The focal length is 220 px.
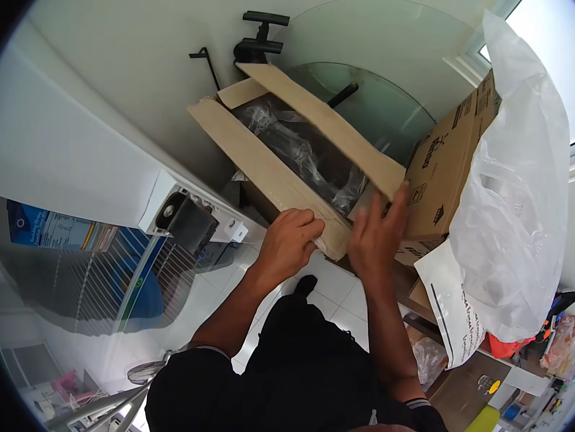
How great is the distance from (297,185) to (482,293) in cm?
38.2

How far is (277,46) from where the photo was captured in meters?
0.565

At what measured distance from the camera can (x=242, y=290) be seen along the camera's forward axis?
37.2 cm

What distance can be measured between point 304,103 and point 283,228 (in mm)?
263

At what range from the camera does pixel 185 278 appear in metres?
0.531

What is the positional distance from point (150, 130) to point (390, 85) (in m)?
0.842

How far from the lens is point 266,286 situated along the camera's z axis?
0.370 m

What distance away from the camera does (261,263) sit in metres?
0.370

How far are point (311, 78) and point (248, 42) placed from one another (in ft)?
0.892

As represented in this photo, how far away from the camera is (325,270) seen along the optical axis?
137.7 cm

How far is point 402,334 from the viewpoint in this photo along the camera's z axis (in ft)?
1.095

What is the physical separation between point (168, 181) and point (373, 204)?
34.4 cm

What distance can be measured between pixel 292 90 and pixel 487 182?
0.436 meters

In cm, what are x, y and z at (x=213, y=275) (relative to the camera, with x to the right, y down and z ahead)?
(-45.2, 36.4, 126.3)

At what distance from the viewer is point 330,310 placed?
138.8cm

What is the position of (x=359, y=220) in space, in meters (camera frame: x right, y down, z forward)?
(0.127, 0.009, 0.378)

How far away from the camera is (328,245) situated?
0.420 meters

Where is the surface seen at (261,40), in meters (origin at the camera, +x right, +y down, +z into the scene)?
(-0.097, -0.558, 0.543)
